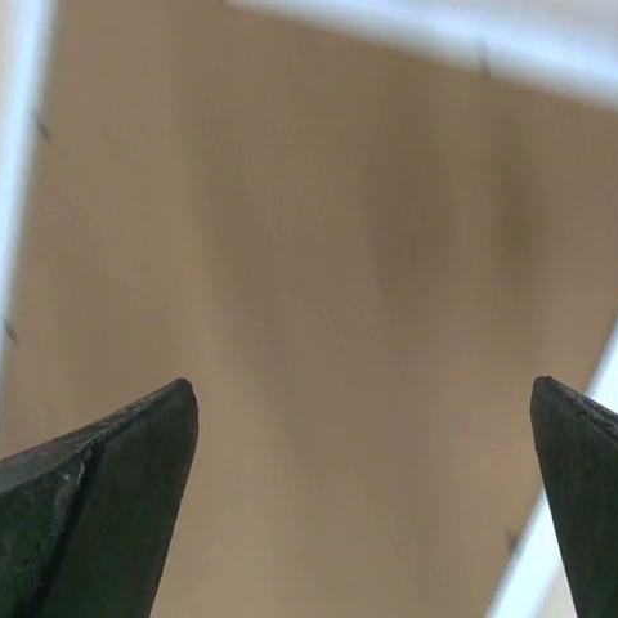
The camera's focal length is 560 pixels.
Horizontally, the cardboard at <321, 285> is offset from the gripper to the left.
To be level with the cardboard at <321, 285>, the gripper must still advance 117 mm.
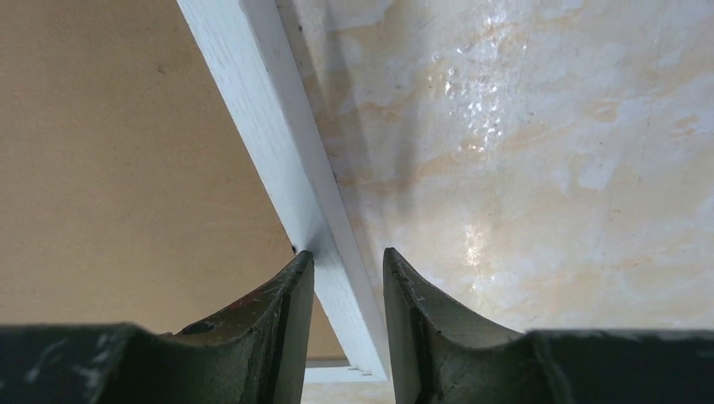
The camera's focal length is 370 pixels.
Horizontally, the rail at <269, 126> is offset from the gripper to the left.
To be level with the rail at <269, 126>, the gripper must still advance 15 mm.
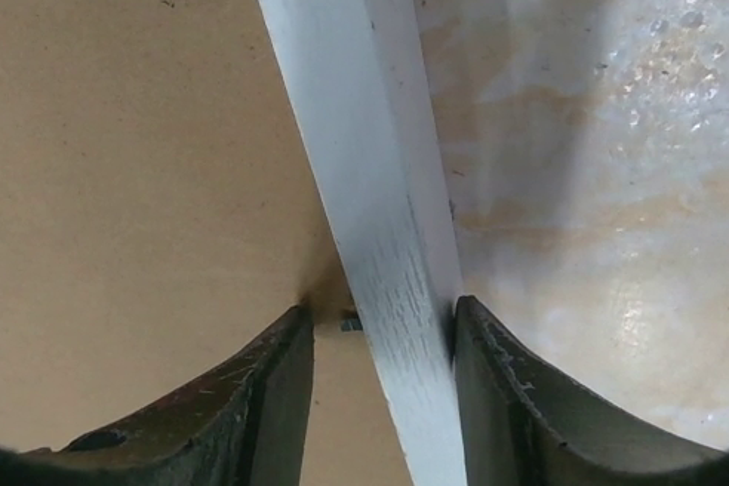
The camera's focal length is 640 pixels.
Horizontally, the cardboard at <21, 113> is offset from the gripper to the left.
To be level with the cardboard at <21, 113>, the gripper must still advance 27 mm.
